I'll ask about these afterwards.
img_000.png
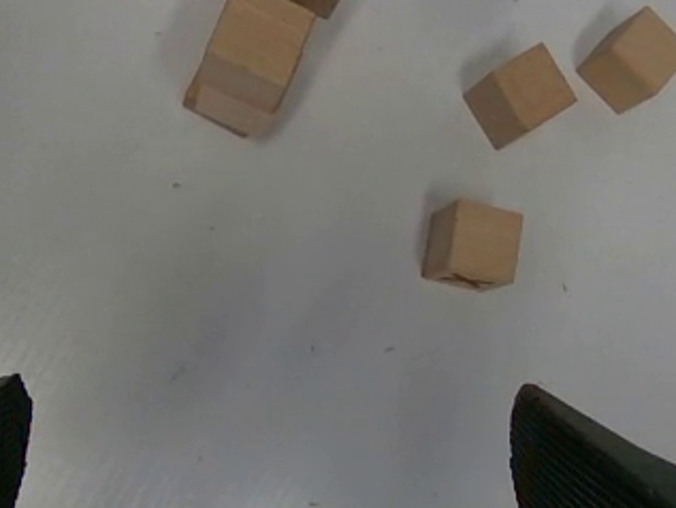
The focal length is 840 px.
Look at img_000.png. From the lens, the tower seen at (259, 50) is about 11.1 in away.
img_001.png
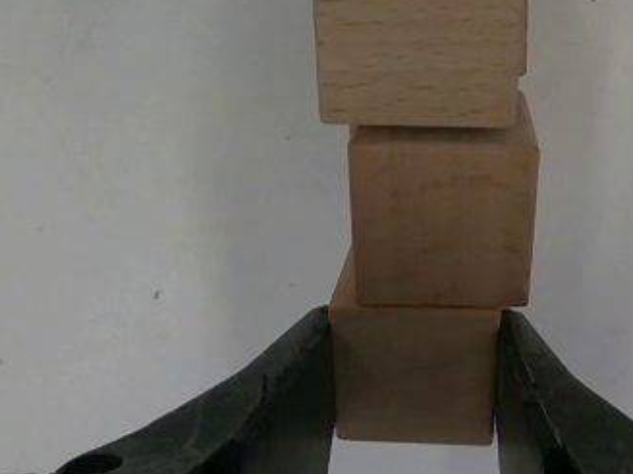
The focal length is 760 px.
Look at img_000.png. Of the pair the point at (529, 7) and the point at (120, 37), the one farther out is the point at (529, 7).
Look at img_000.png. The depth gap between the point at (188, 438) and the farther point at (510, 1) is 2.8 in.
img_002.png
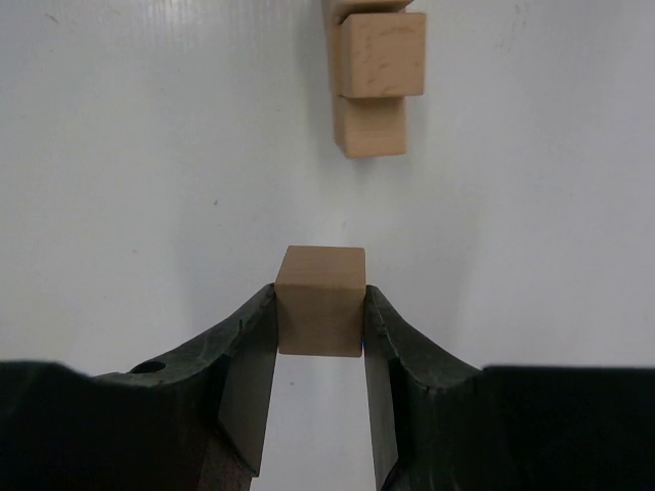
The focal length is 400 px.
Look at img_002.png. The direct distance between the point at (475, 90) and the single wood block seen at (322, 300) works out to 7.8 in.
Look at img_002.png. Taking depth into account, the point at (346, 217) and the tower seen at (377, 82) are 5.4 in apart.
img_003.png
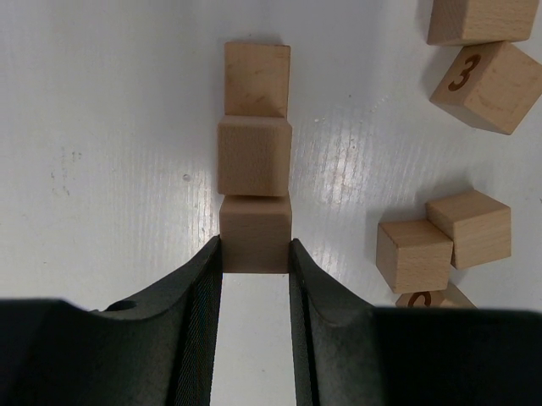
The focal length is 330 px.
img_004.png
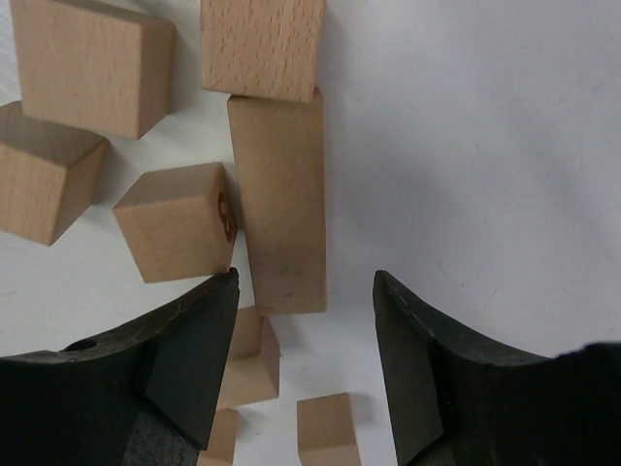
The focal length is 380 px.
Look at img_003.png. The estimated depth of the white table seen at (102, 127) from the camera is 6.6 in.
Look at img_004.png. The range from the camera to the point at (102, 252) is 6.1 in.
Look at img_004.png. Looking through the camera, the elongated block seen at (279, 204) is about 5.2 in away.
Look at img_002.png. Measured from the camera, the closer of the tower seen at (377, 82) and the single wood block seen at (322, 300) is the single wood block.
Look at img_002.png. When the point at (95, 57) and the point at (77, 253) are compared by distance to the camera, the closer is the point at (95, 57).
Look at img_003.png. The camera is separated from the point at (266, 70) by 5.9 in.
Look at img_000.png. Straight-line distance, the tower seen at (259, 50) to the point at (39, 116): 4.2 in.
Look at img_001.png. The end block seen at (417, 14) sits 4.2 in from the camera.
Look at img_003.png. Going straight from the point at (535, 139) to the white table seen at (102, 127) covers 9.2 in.
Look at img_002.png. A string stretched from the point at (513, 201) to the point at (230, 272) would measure 8.4 in.
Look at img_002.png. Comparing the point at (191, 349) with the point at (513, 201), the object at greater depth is the point at (513, 201).
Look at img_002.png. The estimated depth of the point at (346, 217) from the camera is 11.3 in.
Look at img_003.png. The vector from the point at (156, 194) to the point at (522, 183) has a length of 8.3 in.
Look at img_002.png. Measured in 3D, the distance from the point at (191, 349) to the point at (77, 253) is 9.6 in.
